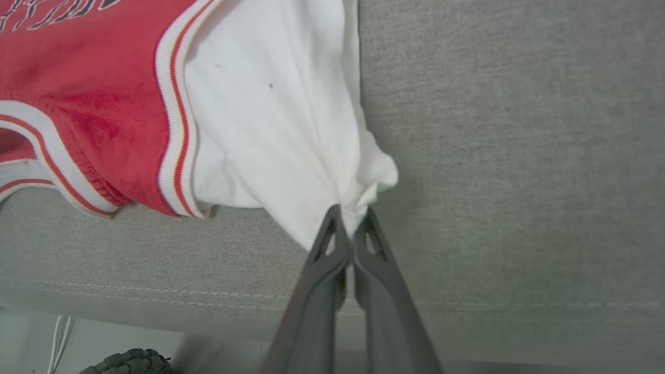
**Question:** What's the camera depth reading for the spot at (x=415, y=64)?
**Answer:** 12.7 centimeters.

**Question:** How far is the spot at (x=83, y=122) from where the picture was taken?
**Answer:** 17.6 centimeters.

**Question:** From where the camera is, is the spot at (x=18, y=218) the more distant one compared to the spot at (x=570, y=271)?
**Answer:** Yes.

